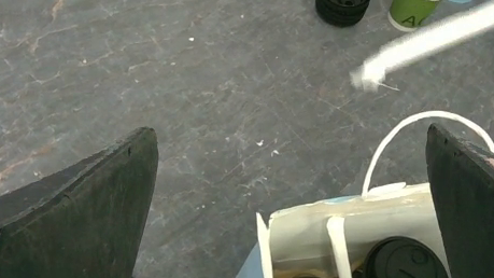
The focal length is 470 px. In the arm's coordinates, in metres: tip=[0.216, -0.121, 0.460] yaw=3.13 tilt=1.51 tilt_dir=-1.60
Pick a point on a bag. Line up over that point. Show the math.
Bag: at (318, 236)
Where the gripper would land: below the image
Gap right in the image: about 0.082 m
Gap up in the image: about 0.055 m
Image right, in the arm's axes = (cos(yaw), sin(yaw)) = (cos(3.13), sin(3.13)) = (-1.000, 0.012)
Image up, in the arm's axes = (-sin(yaw), cos(yaw)) = (-0.012, -1.000)
Move = gap right * image right + gap up * image up = 0.082 * (-1.000, 0.012) + 0.055 * (-0.012, -1.000) = (-0.083, -0.054) m
New position = tip + move = (0.216, -0.121) + (-0.083, -0.054) = (0.133, -0.175) m
Distance to move = sqrt((-0.083)^2 + (-0.054)^2) = 0.099 m
Lined up before the move (within 0.02 m)? 0.099 >= 0.02, so no
